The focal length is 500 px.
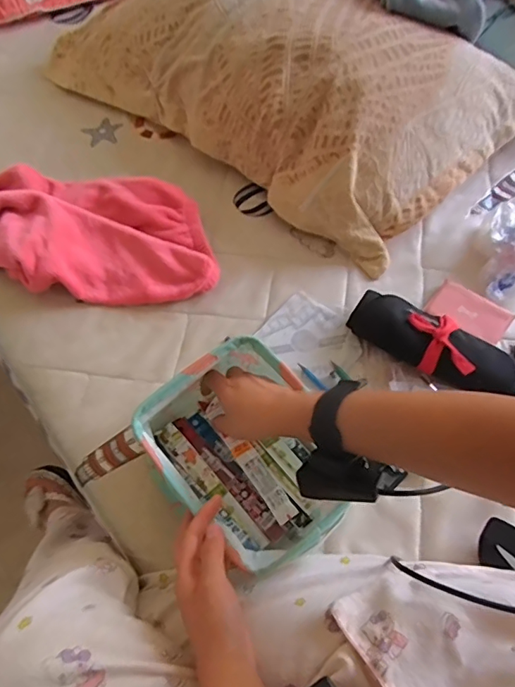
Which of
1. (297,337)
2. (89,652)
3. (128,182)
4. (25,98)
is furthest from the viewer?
(25,98)

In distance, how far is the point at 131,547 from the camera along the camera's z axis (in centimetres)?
53.7

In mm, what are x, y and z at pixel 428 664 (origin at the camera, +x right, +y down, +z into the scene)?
(129, 242, 367)

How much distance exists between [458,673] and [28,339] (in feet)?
1.956

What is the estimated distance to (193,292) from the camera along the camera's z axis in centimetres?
68.0

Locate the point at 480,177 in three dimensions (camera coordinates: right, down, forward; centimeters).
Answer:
(35.2, -26.0, 81.2)

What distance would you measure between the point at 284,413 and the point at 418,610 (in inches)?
7.51

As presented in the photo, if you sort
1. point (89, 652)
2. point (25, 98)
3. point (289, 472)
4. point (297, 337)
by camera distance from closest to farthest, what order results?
point (89, 652) → point (289, 472) → point (297, 337) → point (25, 98)

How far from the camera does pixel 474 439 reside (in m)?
0.329

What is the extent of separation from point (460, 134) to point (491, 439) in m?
0.559

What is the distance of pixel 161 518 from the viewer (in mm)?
546

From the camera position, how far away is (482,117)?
748 mm

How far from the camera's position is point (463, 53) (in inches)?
29.25

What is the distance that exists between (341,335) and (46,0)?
2.925 ft

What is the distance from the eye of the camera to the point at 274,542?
51.6 cm

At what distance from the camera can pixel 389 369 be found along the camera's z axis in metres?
0.622

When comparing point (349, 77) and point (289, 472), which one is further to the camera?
point (349, 77)

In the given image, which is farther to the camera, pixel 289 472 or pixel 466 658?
pixel 289 472

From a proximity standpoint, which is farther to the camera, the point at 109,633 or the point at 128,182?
the point at 128,182

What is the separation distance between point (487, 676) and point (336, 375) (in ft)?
1.137

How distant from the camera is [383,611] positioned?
39.5 centimetres

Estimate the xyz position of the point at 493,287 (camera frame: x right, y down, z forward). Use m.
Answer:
(0.312, -0.073, 0.673)

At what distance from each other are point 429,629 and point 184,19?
87.4 centimetres
